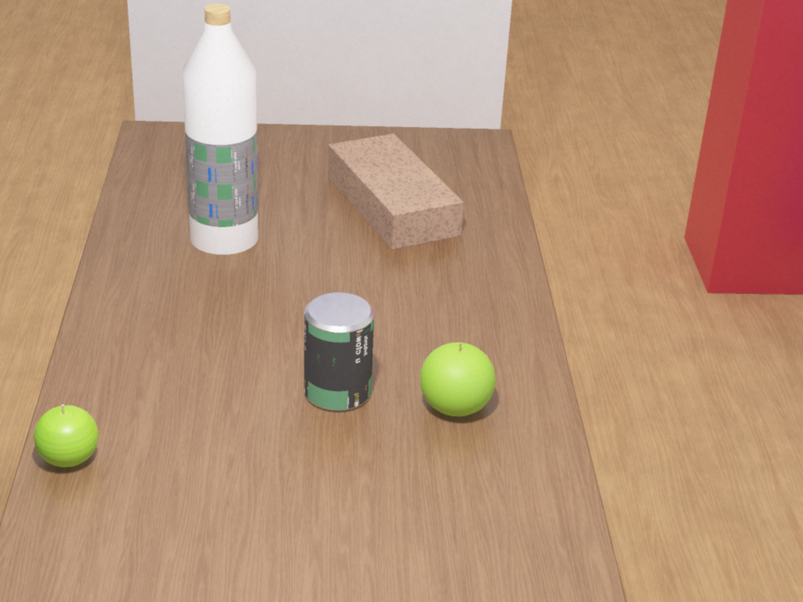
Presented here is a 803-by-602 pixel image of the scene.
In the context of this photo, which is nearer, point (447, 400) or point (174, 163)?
point (447, 400)

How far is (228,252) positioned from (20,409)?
37.82 inches

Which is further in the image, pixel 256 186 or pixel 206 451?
pixel 256 186

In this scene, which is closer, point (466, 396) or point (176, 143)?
point (466, 396)

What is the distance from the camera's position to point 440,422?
146.2 centimetres

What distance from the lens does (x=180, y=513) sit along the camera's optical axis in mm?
1324

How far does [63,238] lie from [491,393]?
71.59 inches

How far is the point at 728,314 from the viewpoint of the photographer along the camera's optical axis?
9.514 feet

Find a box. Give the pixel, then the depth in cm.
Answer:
[394, 190], 178.9 cm

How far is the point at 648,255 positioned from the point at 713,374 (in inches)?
18.03

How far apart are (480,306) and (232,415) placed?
14.23 inches

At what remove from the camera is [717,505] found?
2381 mm

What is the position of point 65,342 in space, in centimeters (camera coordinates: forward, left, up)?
(155.5, 38.3, -4.8)

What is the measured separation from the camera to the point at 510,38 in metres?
4.160

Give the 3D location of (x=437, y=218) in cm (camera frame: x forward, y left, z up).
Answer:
(176.7, -4.6, 10.7)

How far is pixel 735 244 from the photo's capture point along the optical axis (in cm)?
289.9

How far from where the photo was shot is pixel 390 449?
1420 mm

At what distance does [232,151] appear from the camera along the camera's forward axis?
1.659 metres

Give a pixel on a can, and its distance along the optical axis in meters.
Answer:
(338, 351), 1.423 meters
